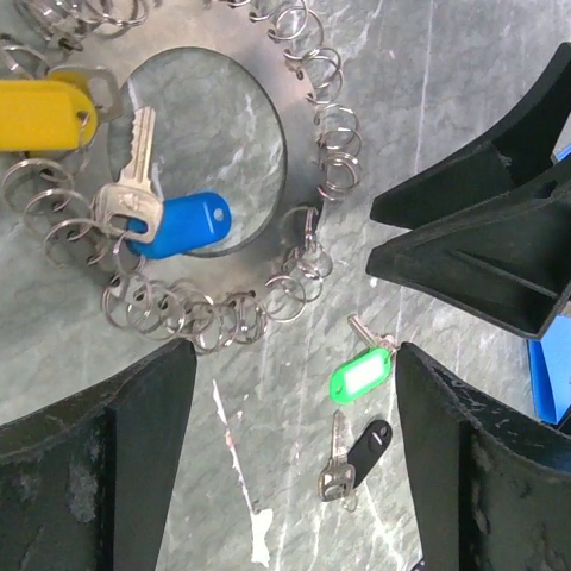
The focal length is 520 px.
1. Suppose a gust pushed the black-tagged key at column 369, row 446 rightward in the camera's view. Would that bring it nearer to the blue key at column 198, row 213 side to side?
No.
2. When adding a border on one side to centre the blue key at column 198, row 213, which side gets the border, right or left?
Left.
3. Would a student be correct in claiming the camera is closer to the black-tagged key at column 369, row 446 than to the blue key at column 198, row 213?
No.
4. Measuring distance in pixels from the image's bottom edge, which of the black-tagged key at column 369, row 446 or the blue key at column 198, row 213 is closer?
The black-tagged key.
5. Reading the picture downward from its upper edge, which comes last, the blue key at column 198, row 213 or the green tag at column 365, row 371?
The green tag.
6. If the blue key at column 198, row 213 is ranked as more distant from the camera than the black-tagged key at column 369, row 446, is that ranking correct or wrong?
Wrong.
